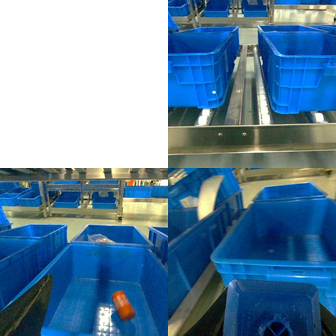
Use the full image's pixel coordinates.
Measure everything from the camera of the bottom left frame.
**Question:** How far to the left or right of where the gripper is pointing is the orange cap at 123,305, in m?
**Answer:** 0.092 right

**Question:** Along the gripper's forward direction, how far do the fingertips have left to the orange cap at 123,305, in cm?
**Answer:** 21.5

